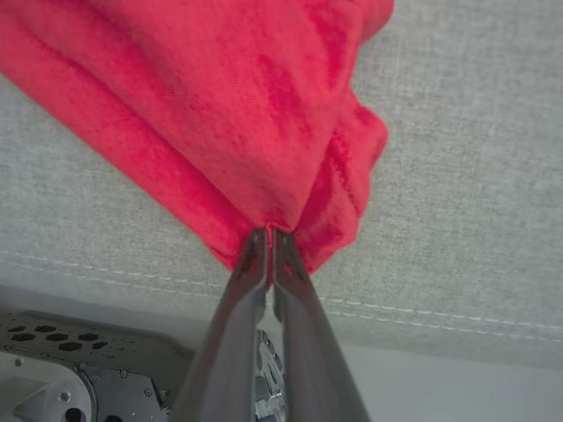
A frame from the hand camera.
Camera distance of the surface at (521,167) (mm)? 101 millimeters
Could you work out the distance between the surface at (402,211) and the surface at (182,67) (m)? 0.086 meters
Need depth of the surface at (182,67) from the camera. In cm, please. 7.7 centimeters
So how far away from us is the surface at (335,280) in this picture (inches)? 4.4 inches
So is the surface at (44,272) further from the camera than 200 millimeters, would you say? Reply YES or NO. NO
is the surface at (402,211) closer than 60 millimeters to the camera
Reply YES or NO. NO
